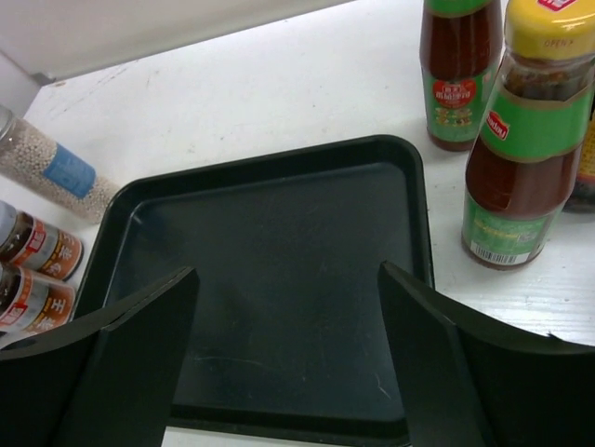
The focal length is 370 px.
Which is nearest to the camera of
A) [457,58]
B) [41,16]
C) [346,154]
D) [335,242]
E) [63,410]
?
[63,410]

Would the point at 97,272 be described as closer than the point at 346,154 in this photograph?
No

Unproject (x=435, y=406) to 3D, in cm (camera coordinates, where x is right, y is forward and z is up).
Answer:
(3.4, 8.9, -4.4)

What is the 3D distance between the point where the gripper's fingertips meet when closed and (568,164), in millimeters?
135

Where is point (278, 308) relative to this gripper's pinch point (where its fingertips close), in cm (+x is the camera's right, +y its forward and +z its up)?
(-1.2, 15.9, -5.0)

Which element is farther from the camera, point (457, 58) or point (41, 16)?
point (41, 16)

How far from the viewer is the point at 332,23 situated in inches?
17.97

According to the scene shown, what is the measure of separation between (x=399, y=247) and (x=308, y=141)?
15.4 centimetres

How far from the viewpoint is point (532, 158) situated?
0.512ft

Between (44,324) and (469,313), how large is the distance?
1.353 feet

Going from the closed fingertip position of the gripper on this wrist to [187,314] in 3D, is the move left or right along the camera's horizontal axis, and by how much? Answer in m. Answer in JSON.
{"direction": "left", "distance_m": 0.037}

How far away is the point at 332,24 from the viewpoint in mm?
456

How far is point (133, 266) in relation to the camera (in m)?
0.390

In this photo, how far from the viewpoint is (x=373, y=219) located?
314mm

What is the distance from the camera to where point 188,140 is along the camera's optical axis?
454mm

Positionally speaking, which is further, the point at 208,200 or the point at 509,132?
the point at 208,200

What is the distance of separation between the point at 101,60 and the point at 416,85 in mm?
587

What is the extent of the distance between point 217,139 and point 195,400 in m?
0.283

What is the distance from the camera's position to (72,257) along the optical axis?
414mm

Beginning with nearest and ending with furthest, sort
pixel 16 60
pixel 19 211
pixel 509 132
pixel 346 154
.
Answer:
pixel 509 132 → pixel 346 154 → pixel 19 211 → pixel 16 60

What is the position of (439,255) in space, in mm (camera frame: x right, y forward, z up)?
(108, 281, -22)

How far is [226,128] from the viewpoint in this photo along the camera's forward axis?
438 mm

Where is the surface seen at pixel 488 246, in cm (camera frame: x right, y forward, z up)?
(12.1, 23.3, -1.3)

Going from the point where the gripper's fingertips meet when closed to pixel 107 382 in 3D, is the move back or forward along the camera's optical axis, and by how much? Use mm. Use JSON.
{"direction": "back", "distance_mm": 69}

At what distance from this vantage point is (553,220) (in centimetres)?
20.1

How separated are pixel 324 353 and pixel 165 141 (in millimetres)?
342

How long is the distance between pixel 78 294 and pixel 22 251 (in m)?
0.071
